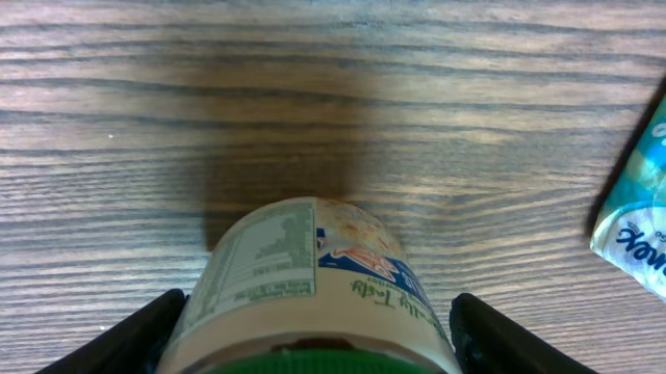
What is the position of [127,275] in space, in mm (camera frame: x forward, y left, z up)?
(114, 69, -31)

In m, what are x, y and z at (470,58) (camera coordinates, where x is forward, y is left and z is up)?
(0.096, -0.040, 0.037)

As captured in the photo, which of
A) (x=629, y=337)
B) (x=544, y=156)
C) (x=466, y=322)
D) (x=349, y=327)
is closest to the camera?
(x=349, y=327)

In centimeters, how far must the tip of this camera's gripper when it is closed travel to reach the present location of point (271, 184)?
4.1

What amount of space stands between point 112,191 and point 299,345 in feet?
0.265

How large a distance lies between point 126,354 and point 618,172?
150 mm

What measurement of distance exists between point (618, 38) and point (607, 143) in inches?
1.25

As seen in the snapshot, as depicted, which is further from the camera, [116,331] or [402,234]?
[402,234]

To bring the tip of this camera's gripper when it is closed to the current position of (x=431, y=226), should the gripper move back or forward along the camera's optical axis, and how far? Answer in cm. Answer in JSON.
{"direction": "forward", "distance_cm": 2.0}

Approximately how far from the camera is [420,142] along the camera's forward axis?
10.4 cm

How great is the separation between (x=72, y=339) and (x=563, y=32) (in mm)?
190

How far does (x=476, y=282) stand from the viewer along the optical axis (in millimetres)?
124

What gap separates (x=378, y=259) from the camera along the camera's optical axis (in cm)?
8.2

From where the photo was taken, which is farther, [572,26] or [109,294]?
[109,294]

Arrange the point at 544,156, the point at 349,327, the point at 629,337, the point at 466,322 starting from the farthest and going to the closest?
1. the point at 629,337
2. the point at 544,156
3. the point at 466,322
4. the point at 349,327

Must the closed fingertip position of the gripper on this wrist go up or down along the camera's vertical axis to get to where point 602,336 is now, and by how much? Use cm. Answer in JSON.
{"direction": "down", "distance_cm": 2.8}

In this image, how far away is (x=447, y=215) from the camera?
0.114 meters

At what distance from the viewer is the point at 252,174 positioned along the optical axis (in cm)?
10.4

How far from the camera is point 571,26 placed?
0.095 m

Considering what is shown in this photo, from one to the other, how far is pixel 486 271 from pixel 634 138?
2.53 inches

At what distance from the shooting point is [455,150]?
106 mm

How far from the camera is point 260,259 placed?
0.078 metres

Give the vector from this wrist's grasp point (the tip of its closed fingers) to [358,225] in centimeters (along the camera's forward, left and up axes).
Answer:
(0.1, -0.8, 2.3)

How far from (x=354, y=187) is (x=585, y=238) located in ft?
0.288

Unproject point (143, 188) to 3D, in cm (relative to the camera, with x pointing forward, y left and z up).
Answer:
(10.3, 5.7, -0.1)

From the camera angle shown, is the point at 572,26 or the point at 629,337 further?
the point at 629,337

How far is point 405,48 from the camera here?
9.4 centimetres
